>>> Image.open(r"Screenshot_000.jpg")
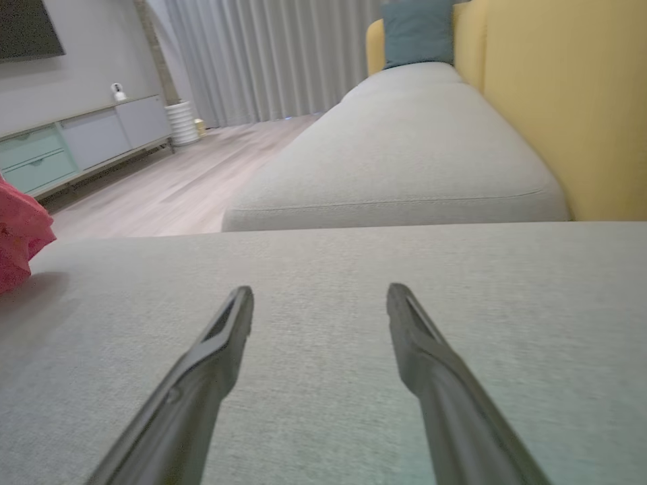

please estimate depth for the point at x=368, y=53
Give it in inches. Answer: 99.4 inches
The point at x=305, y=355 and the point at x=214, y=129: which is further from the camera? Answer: The point at x=214, y=129
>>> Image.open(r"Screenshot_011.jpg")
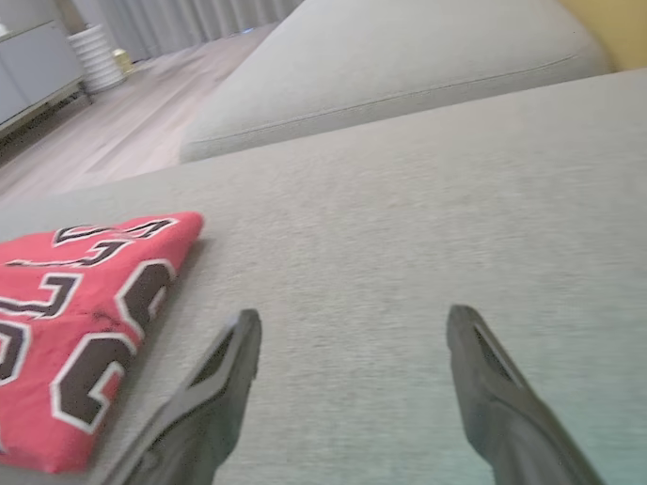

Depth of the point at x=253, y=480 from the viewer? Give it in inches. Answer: 5.6 inches
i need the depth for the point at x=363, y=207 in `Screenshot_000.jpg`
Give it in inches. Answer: 20.0 inches
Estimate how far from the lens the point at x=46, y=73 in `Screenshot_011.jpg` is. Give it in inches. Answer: 108.0 inches
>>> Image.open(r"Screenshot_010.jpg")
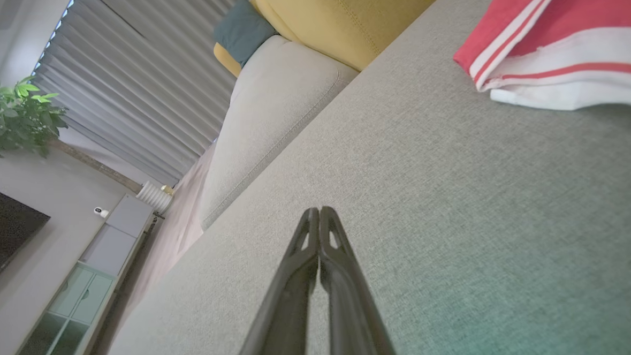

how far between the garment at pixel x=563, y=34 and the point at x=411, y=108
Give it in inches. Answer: 4.1 inches
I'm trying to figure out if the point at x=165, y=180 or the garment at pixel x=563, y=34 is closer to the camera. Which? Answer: The garment at pixel x=563, y=34
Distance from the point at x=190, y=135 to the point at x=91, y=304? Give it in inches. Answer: 93.4 inches
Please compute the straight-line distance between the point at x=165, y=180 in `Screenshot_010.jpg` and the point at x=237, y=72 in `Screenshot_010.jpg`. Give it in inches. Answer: 88.4 inches
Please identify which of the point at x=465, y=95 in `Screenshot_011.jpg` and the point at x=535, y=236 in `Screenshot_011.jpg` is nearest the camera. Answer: The point at x=535, y=236 in `Screenshot_011.jpg`
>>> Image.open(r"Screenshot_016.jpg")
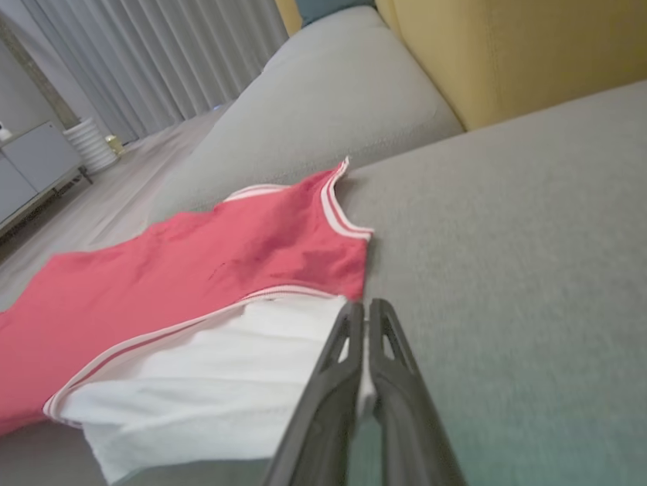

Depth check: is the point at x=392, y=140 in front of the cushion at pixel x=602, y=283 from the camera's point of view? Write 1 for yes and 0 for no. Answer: 0
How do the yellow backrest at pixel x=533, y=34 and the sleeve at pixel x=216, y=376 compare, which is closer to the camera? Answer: The sleeve
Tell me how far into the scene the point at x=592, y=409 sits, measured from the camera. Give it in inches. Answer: 5.0 inches
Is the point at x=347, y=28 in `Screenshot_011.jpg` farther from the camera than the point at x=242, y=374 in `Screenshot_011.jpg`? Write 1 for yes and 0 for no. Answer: 1
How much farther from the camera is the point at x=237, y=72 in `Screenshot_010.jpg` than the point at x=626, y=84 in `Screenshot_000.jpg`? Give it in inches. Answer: 89.2 inches
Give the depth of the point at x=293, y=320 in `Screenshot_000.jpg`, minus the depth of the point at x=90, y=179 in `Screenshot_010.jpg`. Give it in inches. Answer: -111.6 inches
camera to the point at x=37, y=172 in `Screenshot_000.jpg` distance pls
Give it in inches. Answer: 74.5 inches
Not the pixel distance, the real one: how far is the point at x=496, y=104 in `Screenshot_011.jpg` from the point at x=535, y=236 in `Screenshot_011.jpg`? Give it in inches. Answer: 6.5 inches
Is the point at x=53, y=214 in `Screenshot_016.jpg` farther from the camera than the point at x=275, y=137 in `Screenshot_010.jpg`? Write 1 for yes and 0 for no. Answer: 1
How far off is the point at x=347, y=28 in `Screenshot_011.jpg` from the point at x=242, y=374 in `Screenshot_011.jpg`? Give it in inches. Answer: 28.0 inches
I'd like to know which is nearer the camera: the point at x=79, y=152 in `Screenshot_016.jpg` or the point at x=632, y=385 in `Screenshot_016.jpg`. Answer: The point at x=632, y=385 in `Screenshot_016.jpg`
